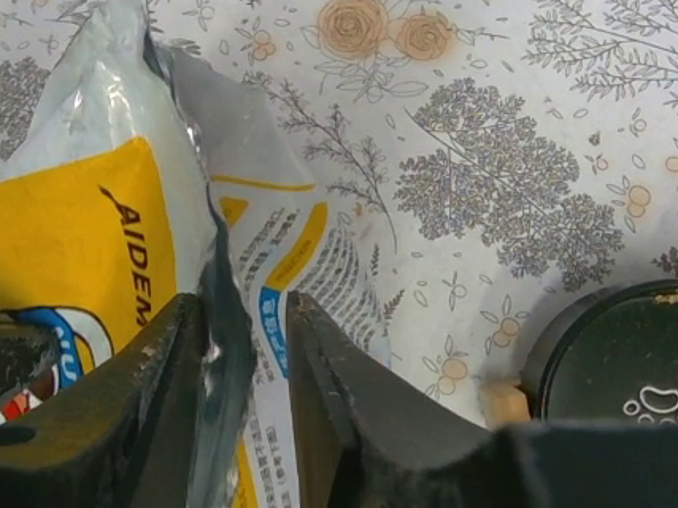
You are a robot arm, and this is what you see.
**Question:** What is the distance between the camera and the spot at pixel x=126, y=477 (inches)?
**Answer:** 2.5in

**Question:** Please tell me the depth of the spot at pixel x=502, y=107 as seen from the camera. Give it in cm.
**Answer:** 38.7cm

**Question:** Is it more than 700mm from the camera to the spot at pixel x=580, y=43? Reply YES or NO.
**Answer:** NO

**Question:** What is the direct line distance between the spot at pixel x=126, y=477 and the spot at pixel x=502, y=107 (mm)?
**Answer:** 355mm

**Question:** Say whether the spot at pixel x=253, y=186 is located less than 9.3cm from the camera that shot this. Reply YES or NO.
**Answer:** NO

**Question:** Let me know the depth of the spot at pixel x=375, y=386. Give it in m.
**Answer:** 0.095m

